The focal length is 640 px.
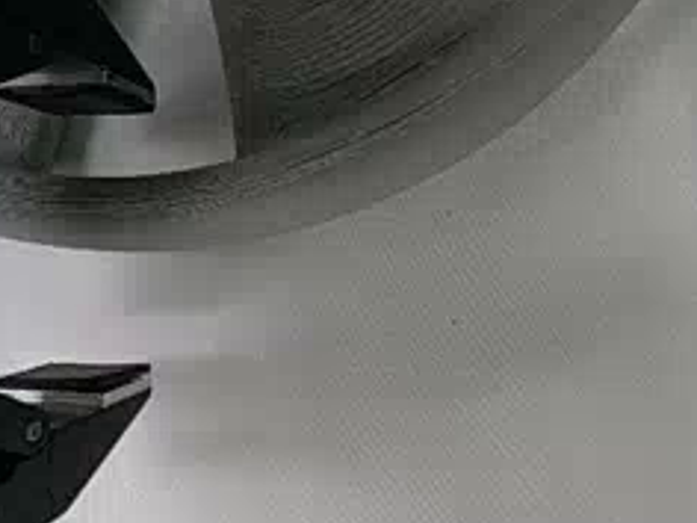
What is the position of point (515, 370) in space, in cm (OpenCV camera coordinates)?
(4.4, 2.9, 16.5)

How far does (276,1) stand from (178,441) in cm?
12.0

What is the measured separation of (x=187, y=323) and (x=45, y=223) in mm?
53

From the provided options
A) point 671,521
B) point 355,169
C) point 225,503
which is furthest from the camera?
point 225,503

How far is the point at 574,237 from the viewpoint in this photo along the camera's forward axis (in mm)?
163

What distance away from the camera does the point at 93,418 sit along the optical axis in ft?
0.434

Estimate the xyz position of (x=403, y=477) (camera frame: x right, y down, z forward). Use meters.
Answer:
(0.015, 0.057, 0.170)

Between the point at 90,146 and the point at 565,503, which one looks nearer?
the point at 565,503

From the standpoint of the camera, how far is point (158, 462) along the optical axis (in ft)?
0.605

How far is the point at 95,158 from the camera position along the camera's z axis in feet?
0.618

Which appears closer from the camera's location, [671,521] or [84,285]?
[671,521]

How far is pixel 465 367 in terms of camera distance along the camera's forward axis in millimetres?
168

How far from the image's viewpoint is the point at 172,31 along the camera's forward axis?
18.7cm

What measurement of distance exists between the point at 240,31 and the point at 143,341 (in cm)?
8.9

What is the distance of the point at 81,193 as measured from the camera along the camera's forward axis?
0.457 ft

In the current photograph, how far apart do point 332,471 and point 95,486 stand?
6.7 cm

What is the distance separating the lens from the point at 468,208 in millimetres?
168

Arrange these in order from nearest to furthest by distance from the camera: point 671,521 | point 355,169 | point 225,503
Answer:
point 355,169, point 671,521, point 225,503

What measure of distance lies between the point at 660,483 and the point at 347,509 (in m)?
0.082

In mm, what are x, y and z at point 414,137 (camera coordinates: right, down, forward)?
(14, -25, 128)

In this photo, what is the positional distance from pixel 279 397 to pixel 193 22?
108 millimetres

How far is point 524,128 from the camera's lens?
0.545 feet

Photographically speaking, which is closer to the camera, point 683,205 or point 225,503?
point 683,205
